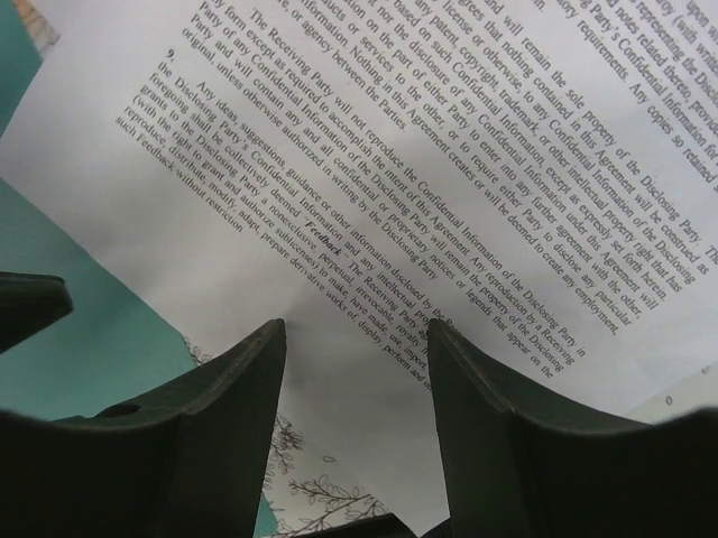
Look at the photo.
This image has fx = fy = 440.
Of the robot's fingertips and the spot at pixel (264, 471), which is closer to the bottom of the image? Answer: The spot at pixel (264, 471).
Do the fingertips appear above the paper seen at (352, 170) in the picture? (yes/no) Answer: No.
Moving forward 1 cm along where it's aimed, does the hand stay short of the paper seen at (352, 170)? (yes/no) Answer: Yes.
